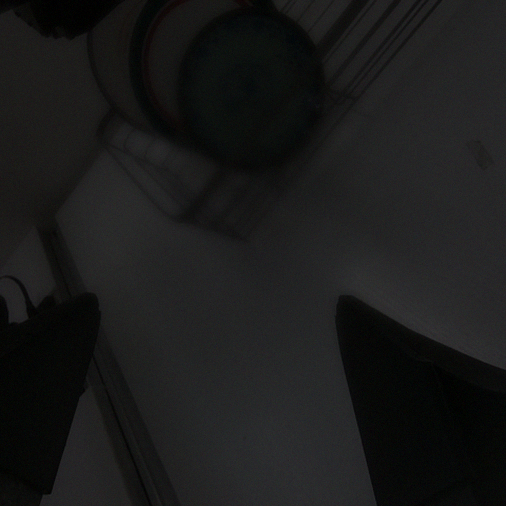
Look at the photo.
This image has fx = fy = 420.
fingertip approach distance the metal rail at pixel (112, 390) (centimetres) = 9.7
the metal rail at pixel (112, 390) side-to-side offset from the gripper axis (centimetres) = 13.0 to the left
